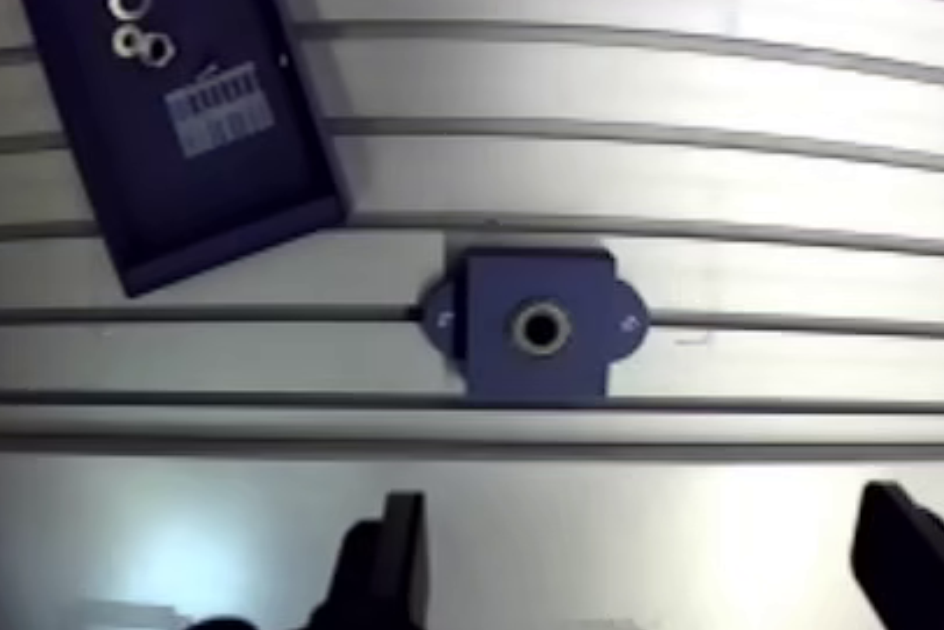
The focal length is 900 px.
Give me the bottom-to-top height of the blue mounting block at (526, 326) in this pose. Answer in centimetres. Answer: 2.4 centimetres.
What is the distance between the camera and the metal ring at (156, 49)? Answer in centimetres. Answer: 40.6 centimetres.
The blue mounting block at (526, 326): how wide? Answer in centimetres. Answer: 8.0 centimetres.
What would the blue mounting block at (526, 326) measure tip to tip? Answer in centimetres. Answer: 11.9 centimetres.
